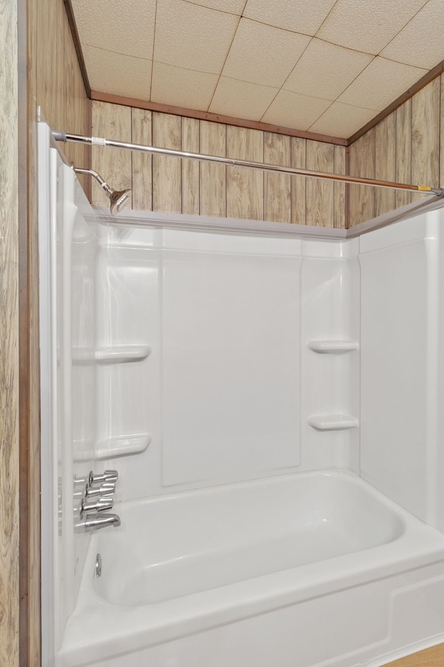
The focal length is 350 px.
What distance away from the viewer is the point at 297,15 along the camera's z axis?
1281mm

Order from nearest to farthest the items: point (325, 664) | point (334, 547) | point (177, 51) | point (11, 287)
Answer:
point (11, 287) → point (325, 664) → point (177, 51) → point (334, 547)

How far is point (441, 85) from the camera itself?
151 centimetres

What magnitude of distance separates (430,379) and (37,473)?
55.8 inches

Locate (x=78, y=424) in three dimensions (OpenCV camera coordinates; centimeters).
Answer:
(-44, 28, 108)

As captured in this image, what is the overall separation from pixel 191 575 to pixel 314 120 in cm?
232

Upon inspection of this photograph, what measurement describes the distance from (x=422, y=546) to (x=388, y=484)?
1.19 ft

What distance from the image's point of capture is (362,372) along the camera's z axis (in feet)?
6.07

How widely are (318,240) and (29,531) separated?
5.84 feet

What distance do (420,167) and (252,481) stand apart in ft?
5.65

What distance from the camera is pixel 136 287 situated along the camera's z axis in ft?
5.42

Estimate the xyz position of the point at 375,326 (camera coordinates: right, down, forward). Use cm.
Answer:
(76, -4, 174)

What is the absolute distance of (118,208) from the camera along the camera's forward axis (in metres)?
1.20

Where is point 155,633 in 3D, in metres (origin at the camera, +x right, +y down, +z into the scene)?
(-0.18, 0.81, 0.96)

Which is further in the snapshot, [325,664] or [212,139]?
[212,139]

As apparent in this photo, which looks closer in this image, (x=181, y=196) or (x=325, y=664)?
(x=325, y=664)

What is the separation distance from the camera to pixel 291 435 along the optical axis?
75.0 inches

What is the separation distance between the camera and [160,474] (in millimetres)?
1690

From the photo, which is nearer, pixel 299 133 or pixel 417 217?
pixel 417 217

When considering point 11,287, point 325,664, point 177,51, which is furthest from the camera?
point 177,51

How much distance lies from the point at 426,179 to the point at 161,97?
1.31 metres

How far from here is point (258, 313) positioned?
1.83 m

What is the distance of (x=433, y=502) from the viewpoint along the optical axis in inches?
56.4
